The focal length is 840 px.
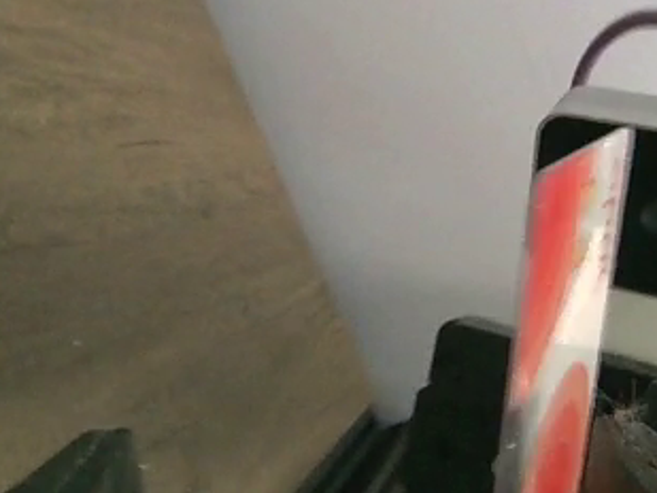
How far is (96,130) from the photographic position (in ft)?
1.688

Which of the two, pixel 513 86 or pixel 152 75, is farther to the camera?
pixel 513 86

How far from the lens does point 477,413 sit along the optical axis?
0.688 feet

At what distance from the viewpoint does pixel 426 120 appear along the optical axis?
0.756 metres

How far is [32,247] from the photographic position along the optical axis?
1.389ft

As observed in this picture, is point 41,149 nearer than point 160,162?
Yes

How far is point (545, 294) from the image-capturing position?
0.097 metres

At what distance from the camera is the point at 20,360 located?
38.7 centimetres

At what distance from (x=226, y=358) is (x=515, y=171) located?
331 mm

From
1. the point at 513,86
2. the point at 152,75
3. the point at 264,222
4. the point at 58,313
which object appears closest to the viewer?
the point at 58,313

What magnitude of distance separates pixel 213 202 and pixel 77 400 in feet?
0.765

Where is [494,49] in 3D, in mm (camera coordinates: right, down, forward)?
(149, -176, 729)

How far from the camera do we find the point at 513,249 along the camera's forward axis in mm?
747

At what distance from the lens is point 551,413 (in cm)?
10.8

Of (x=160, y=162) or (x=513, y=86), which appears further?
(x=513, y=86)

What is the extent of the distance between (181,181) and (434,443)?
0.399 m

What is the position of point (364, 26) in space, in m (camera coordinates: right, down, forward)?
(0.034, -0.205, 0.762)

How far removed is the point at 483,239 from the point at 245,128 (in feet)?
0.772

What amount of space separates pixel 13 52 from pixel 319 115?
0.360 m

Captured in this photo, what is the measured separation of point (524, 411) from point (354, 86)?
2.274 ft

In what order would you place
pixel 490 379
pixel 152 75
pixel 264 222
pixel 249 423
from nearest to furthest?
1. pixel 490 379
2. pixel 249 423
3. pixel 152 75
4. pixel 264 222

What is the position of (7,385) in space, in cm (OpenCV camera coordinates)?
(-14.0, 6.0, 37.5)

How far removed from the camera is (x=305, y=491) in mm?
574
